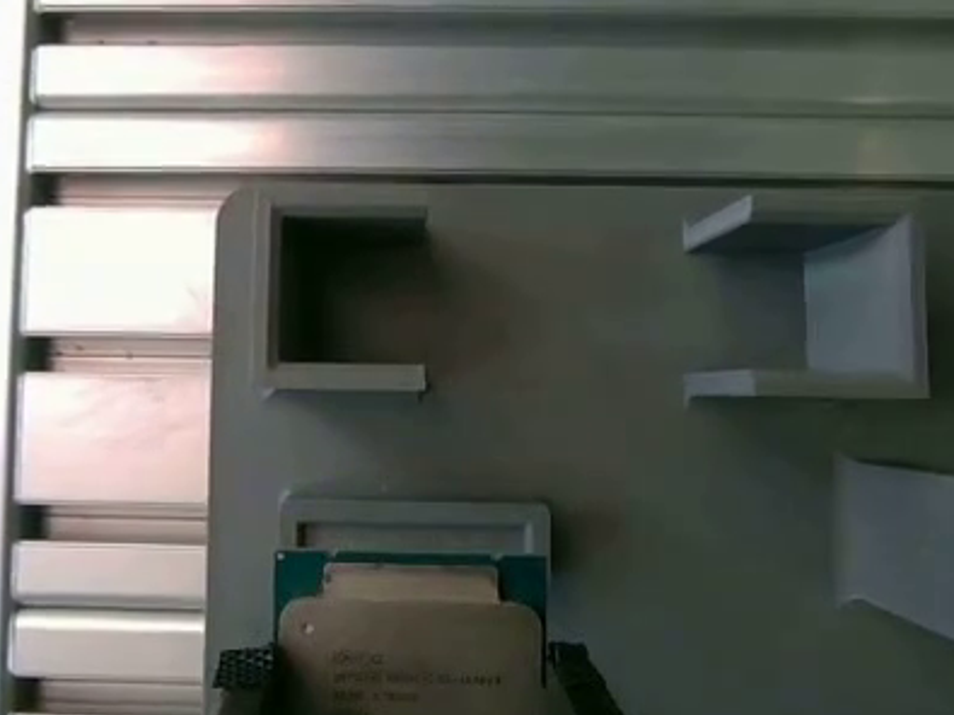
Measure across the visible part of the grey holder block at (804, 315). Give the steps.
True span ≈ 3.5 cm
Endpoints: (803, 210), (805, 396)
Apparent span = sqrt((805 - 803)^2 + (396 - 210)^2) = 186 px
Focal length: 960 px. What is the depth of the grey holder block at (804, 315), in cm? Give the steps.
Depth = focal length * true span / apparent span = 960 * 3.5 / 186 = 18.1 cm
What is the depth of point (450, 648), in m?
0.153
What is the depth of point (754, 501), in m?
0.214
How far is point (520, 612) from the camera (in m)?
0.153
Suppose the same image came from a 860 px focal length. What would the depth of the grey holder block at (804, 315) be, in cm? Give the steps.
Depth = focal length * true span / apparent span = 860 * 3.5 / 186 = 16.2 cm
